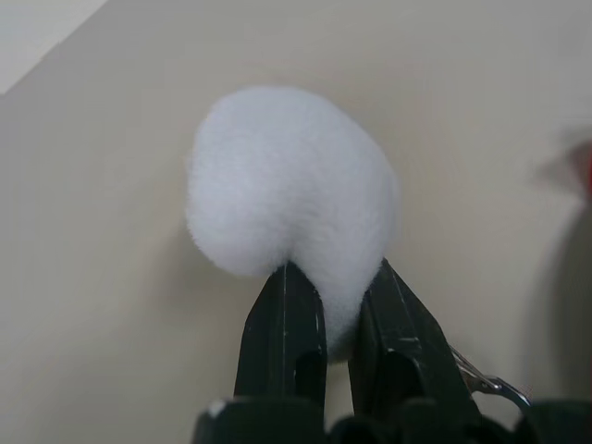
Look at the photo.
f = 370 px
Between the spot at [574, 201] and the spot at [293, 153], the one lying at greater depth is the spot at [574, 201].
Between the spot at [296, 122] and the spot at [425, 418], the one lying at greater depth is the spot at [296, 122].
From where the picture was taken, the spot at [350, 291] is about 7.0 cm away.
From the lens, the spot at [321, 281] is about 6.9 cm away.
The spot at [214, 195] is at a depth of 7.5 cm.
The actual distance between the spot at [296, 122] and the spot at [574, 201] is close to 11.6 cm.
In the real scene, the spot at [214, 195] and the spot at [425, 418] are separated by 5.4 cm, point to point.
